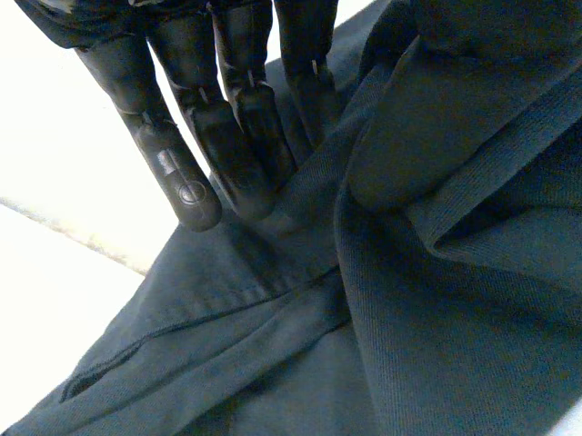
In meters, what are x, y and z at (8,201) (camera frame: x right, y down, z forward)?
(-0.349, -0.025, 0.435)

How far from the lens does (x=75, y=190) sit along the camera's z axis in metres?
0.451

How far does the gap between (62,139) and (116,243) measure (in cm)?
14.6

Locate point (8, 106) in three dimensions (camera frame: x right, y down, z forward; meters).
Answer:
(-0.327, -0.132, 0.409)

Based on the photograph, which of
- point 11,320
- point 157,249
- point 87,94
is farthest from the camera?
point 157,249

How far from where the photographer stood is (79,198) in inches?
17.90

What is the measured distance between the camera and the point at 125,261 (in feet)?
1.608

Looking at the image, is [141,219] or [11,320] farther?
[141,219]

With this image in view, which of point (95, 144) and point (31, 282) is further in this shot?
point (95, 144)

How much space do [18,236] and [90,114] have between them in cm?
16.4

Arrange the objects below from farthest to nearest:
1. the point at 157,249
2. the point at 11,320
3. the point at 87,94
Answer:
the point at 157,249 > the point at 87,94 > the point at 11,320

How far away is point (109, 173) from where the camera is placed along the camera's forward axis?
456mm

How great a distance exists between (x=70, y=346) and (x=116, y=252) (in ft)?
0.482

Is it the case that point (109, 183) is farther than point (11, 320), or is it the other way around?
point (109, 183)

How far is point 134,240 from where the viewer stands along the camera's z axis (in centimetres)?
48.6

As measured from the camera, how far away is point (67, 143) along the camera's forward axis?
434 mm

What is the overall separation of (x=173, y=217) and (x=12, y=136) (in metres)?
0.206

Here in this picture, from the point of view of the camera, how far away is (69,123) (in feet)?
1.408

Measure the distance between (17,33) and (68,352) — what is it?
1.161 ft

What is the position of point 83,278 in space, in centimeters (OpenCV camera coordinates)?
(-24.4, 6.7, 41.4)

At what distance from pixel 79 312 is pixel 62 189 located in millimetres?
166

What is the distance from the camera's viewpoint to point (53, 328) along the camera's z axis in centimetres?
36.3

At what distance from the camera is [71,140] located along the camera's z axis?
1.426ft
